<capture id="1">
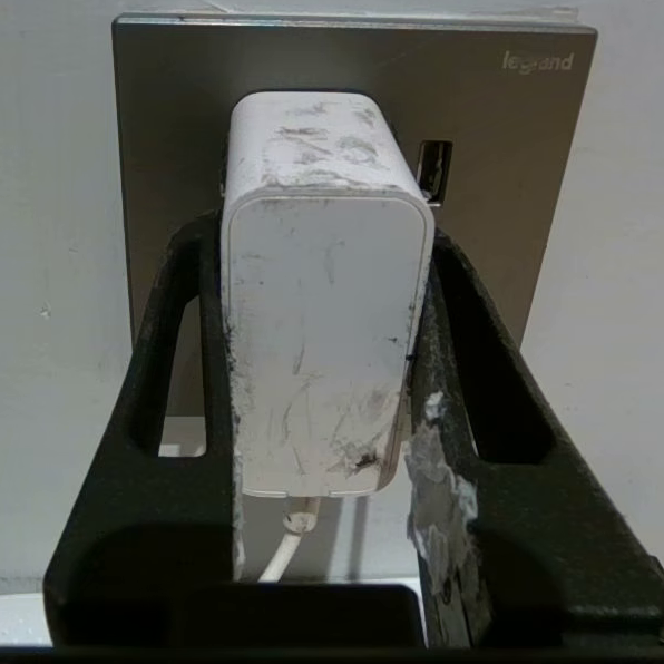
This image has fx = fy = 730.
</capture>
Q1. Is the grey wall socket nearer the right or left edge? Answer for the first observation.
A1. right

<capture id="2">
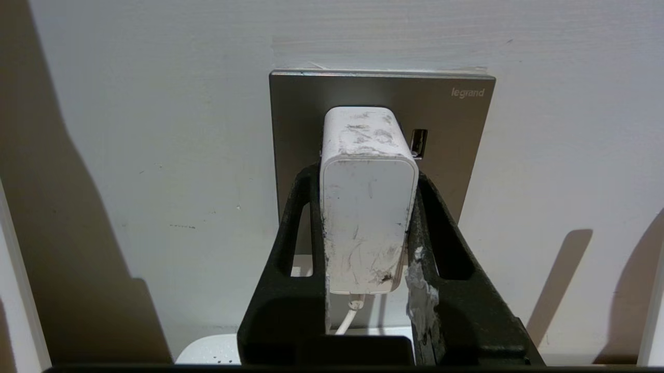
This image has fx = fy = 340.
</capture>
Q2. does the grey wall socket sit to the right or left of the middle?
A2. right

